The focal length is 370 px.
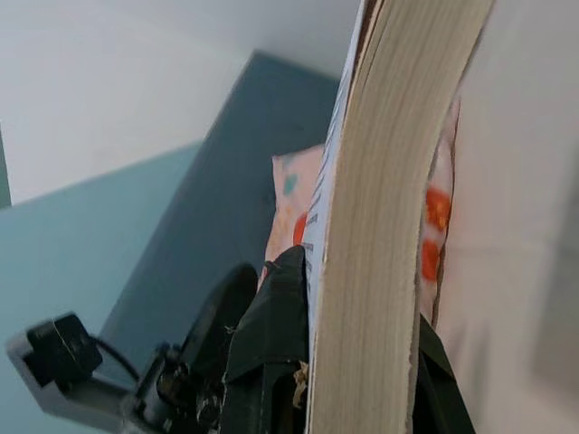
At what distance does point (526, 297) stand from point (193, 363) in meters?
0.260

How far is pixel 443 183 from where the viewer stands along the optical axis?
0.532m

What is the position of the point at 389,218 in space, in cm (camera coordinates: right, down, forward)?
(1.7, 0.1, 6.4)

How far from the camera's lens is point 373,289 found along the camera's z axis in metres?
0.063

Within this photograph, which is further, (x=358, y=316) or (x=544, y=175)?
(x=544, y=175)

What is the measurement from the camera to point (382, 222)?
64 mm

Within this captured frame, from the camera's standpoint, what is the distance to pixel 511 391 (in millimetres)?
281

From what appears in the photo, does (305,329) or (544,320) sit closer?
(305,329)

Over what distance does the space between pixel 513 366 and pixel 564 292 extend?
0.073 metres

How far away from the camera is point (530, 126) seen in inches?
13.97

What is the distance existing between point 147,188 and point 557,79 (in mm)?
803

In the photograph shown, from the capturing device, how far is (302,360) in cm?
6.7

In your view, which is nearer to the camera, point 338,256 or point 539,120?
point 338,256

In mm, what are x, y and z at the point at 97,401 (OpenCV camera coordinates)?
(-111, 109, 211)

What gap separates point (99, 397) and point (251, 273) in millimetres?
117

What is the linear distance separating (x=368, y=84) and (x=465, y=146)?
509mm

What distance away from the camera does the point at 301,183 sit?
0.687m

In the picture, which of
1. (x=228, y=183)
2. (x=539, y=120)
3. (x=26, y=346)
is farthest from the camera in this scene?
(x=228, y=183)

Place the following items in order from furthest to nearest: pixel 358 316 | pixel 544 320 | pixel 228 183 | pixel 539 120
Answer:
pixel 228 183 > pixel 539 120 > pixel 544 320 > pixel 358 316

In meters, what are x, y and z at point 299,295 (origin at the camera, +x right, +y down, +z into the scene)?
(0.002, 0.016, 0.074)

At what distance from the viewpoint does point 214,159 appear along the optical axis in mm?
850

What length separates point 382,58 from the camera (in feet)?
0.202

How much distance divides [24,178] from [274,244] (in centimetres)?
64.5
